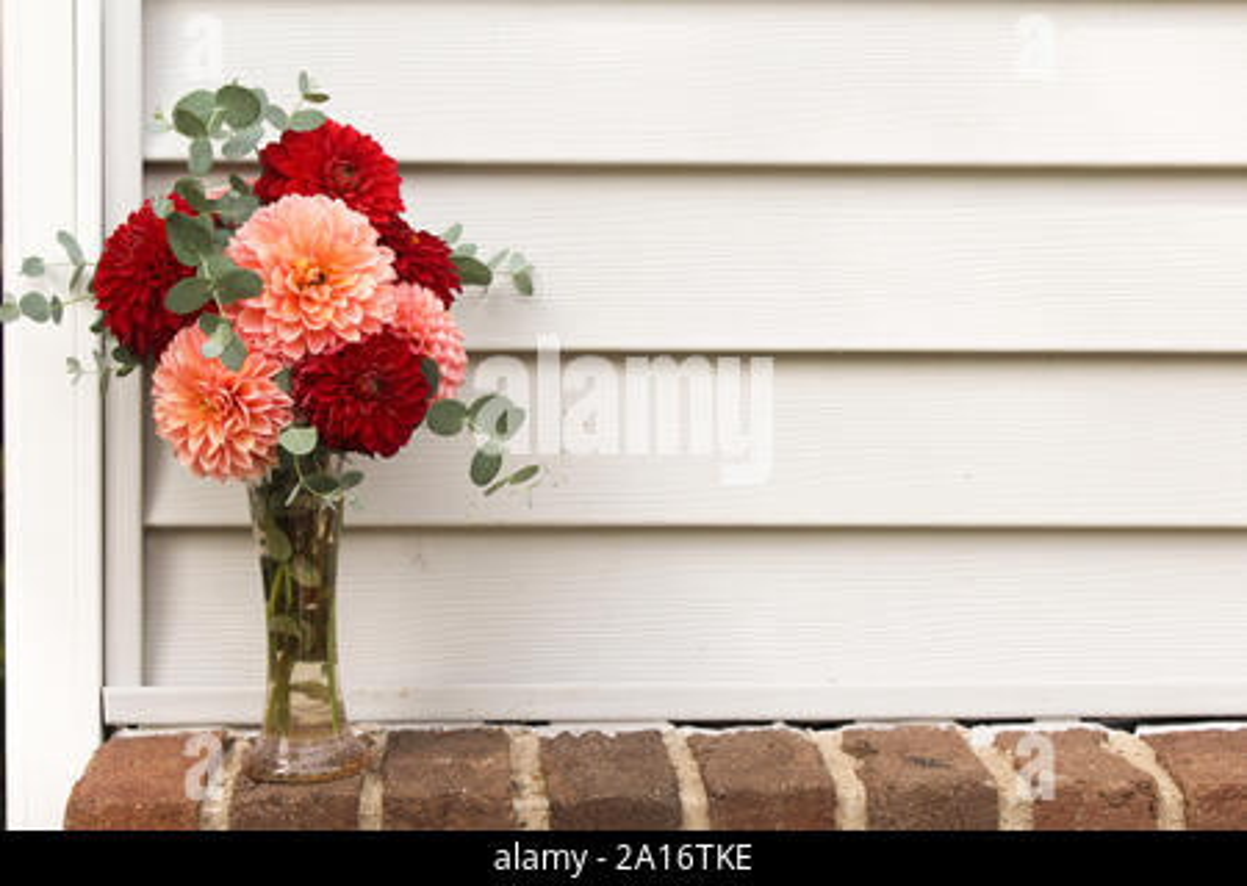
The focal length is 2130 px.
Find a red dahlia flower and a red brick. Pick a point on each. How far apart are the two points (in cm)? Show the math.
Red dahlia flower: pixel (139, 283), depth ≈ 126.9 cm
Red brick: pixel (1087, 784), depth ≈ 132.9 cm
Gap across the image ≈ 65.5 cm
Depth gap = 132.9 − 126.9 = 6.0 cm
Distance = √(gap across the image² + depth gap²) = √(65.5² + 6.0²) = 65.8 cm
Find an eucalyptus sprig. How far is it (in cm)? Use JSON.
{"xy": [486, 436], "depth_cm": 141.1}
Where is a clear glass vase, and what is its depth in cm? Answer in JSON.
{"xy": [300, 629], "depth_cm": 131.1}
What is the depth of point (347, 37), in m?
1.422
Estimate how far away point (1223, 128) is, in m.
1.441
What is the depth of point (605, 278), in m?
1.440
